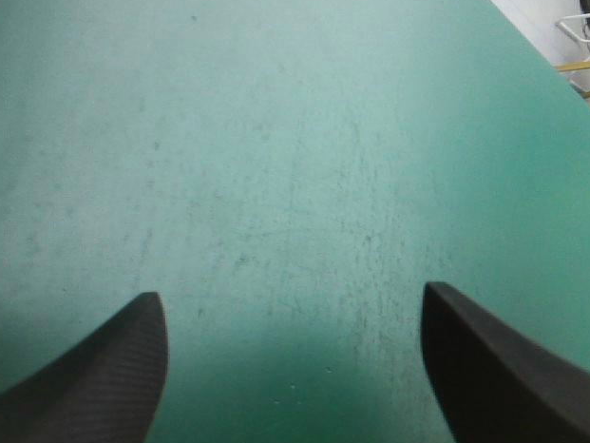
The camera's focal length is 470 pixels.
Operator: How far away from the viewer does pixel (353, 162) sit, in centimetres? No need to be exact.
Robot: I'd say 35 centimetres.
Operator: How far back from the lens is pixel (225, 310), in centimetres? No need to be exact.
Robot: Roughly 26 centimetres.
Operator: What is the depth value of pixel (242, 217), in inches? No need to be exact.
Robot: The camera is 11 inches from pixel (242, 217).
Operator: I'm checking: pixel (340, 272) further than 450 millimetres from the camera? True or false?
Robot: false
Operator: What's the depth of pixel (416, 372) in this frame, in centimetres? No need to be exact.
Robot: Pixel (416, 372) sits about 36 centimetres away.
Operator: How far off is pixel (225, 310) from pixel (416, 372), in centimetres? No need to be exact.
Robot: It comes to 17 centimetres.
